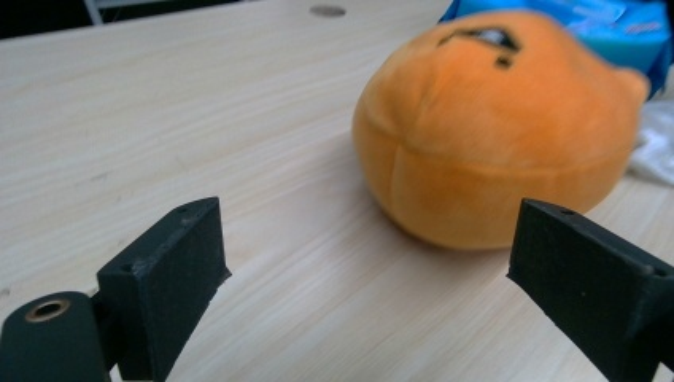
**Question:** Length of the straight line joining the surface at (608, 312) and the surface at (550, 188)? Measure in metres.
**Answer:** About 0.07 m

**Question:** I'd like the distance from the camera to the surface at (388, 196). Measure in metres.
**Answer:** About 0.16 m

**Question:** Straight-line distance, the surface at (593, 152) to the surface at (107, 34)? Measure in metres.
**Answer:** About 0.44 m

**Question:** please estimate depth for the surface at (169, 58)
Measure in metres.
**Answer:** About 0.33 m

**Question:** Can you tell me which is farther away, the surface at (608, 312) or the surface at (593, 152)?
**Answer:** The surface at (593, 152)

**Question:** What's the z-distance of the surface at (212, 180) from the camera? Measure in metres.
**Answer:** About 0.22 m

**Question:** So how far away from us is the surface at (550, 188) in this picture? Measure in metres.
**Answer:** About 0.13 m

**Question:** distance the surface at (212, 180) and the surface at (388, 196)
Measure in metres.
**Answer:** About 0.12 m

